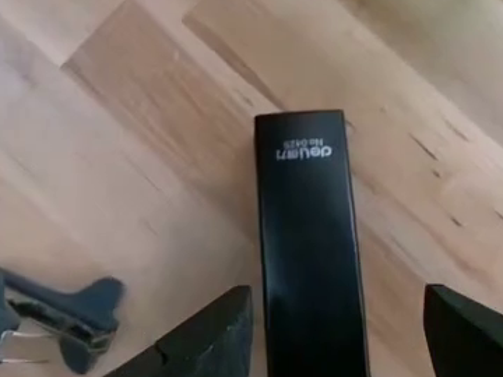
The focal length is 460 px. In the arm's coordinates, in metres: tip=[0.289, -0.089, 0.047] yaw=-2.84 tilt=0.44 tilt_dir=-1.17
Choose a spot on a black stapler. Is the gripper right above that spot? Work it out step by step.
Black stapler: at (308, 253)
Going straight down, the gripper lands at: (342, 296)
Error right in the picture ≈ -0.010 m
Error up in the picture ≈ 0.012 m
Picture right, in the arm's axes = (cos(yaw), sin(yaw)) = (cos(-2.84), sin(-2.84)) = (-0.955, -0.297)
Picture up, in the arm's axes = (-sin(yaw), cos(yaw)) = (0.297, -0.955)
Move = error right * picture right + error up * picture up = -0.010 * (-0.955, -0.297) + 0.012 * (0.297, -0.955) = (0.013, -0.008) m
Target = tip + move = (0.289, -0.089) + (0.013, -0.008) = (0.302, -0.097) m
Length of the move = sqrt(0.013^2 + (-0.008)^2) = 0.015 m
Lined up (within 0.02 m)? 0.015 < 0.02, so yes
